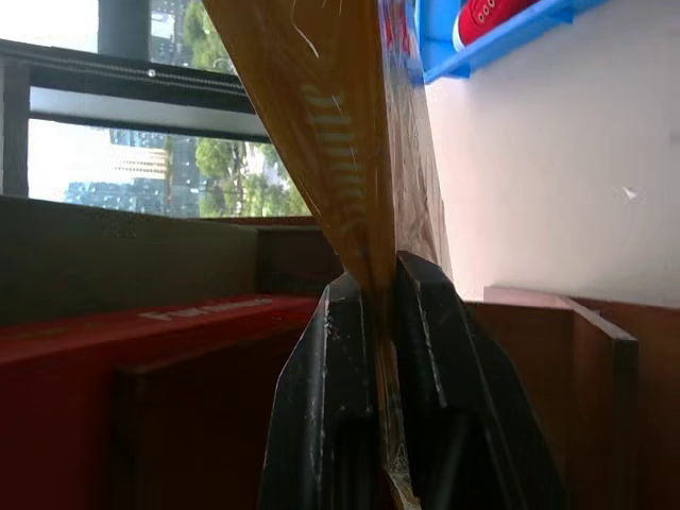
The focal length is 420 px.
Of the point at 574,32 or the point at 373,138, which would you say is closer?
the point at 373,138

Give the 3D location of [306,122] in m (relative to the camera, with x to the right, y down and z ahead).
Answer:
(-0.006, -0.022, 0.070)

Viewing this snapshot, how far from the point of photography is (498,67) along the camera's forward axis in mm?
465

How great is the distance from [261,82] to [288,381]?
0.048 metres

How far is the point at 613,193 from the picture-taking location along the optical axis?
0.353 m

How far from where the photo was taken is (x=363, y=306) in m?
0.072

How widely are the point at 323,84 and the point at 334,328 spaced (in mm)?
40

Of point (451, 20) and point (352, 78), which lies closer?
point (352, 78)

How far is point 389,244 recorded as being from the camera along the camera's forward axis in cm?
7.7

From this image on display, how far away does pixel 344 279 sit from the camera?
0.258 ft

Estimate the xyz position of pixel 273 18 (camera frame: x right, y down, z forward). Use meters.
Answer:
(-0.011, -0.038, 0.065)

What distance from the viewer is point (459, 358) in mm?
62

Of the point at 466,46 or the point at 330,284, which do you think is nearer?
the point at 330,284

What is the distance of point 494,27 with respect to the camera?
406 mm

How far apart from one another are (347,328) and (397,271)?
0.018m

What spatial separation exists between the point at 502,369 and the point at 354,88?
50 mm

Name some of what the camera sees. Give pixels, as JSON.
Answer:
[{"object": "red volume", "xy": [126, 351]}]

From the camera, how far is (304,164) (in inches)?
2.80
